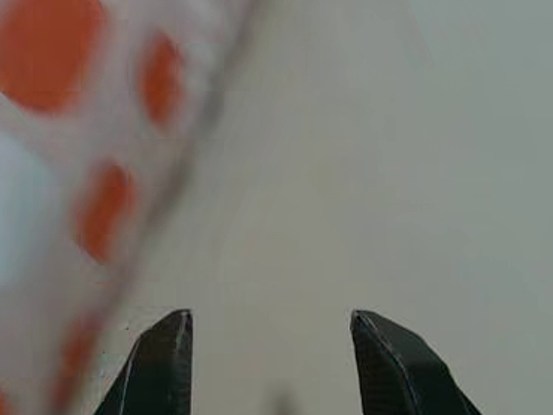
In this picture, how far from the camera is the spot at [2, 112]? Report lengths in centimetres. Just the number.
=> 12.9
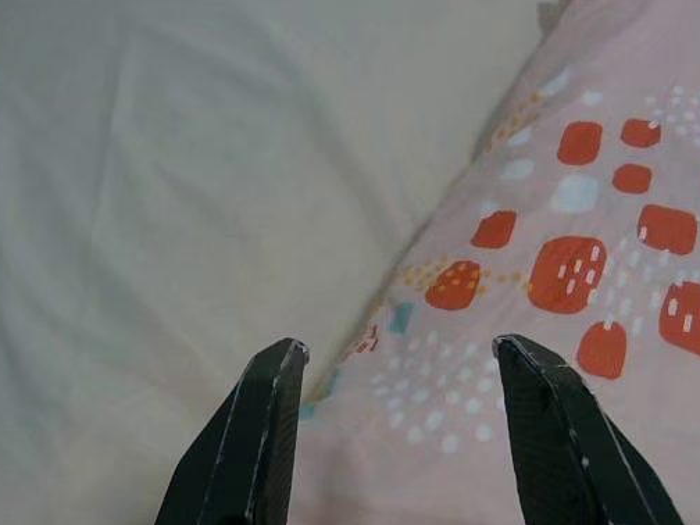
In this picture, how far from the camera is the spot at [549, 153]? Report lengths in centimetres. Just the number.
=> 33.2
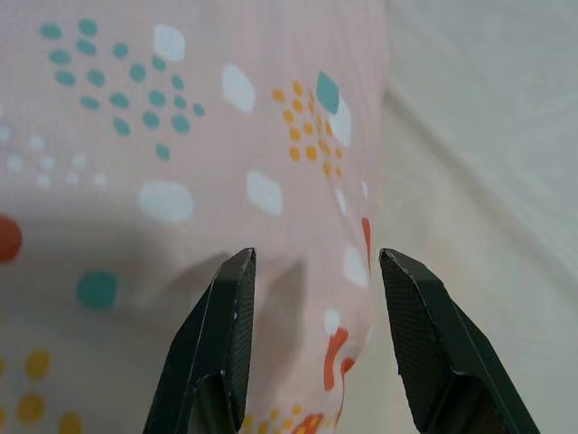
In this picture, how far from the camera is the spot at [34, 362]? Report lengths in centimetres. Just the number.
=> 9.0
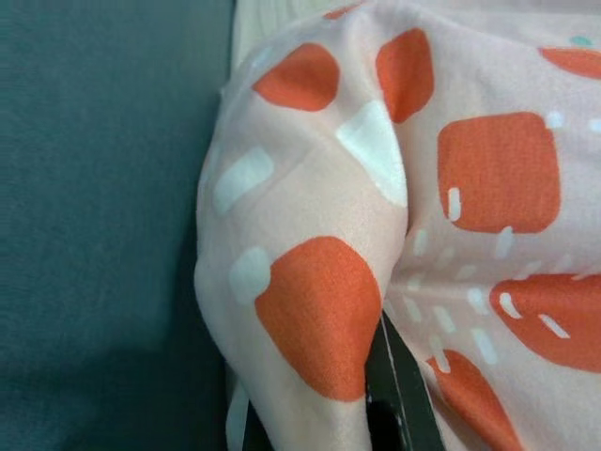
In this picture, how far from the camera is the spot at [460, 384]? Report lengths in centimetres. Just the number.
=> 9.2
